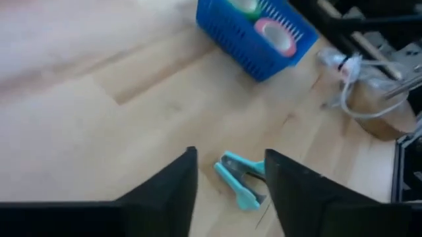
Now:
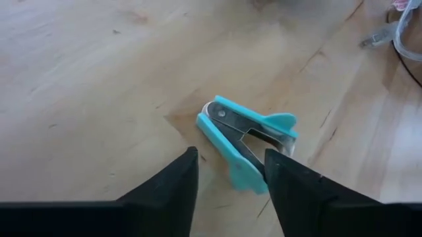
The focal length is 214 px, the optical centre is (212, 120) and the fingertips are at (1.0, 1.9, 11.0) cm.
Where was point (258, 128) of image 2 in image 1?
[252, 170]
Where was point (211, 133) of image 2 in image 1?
[224, 174]
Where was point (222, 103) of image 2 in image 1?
[229, 155]
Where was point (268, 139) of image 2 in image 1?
[259, 177]
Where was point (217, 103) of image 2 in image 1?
[226, 155]
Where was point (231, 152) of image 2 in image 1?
[237, 185]
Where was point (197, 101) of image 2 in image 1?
[214, 155]
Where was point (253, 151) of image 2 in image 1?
[250, 184]
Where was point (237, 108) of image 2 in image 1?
[238, 159]
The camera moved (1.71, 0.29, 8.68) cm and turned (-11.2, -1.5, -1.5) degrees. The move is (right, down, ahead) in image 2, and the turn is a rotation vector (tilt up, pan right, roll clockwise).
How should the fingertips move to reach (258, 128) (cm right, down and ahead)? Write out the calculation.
In image 1: (252, 170)
Lens distortion: small
With the camera's turn undone = (252, 170) rotated by (11.2, 1.5, 1.5) degrees = (256, 129)
Parallax in x = 256 − 258 = -2 px, too small to triangulate
Estimated depth ≈ 11.9 cm
Right of the camera = (x − centre x) × depth ÷ focal length = (258 − 212) × 11.9 ÷ 214 = 2.6 cm
Down from the camera = (y − centre y) × depth ÷ focal length = (128 − 120) × 11.9 ÷ 214 = 0.4 cm
From the fingertips = (right, down, depth) − fingertips = (2.6, 0.4, 11.9) − (1.0, 1.9, 11.0) = (1.6, -1.5, 0.9) cm
Would the fingertips close on that exact spot? maybe
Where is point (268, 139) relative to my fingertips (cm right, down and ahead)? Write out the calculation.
In image 1: (259, 177)
Lens distortion: small
With the camera's turn undone = (259, 177) rotated by (11.2, 1.5, 1.5) degrees = (262, 135)
Parallax in x = 262 − 268 = -6 px, too small to triangulate
Estimated depth ≈ 12.3 cm
Right of the camera = (x − centre x) × depth ÷ focal length = (268 − 212) × 12.3 ÷ 214 = 3.2 cm
Down from the camera = (y − centre y) × depth ÷ focal length = (139 − 120) × 12.3 ÷ 214 = 1.1 cm
From the fingertips = (right, down, depth) − fingertips = (3.2, 1.1, 12.3) − (1.0, 1.9, 11.0) = (2.2, -0.8, 1.3) cm
Would the fingertips close on that exact spot? no
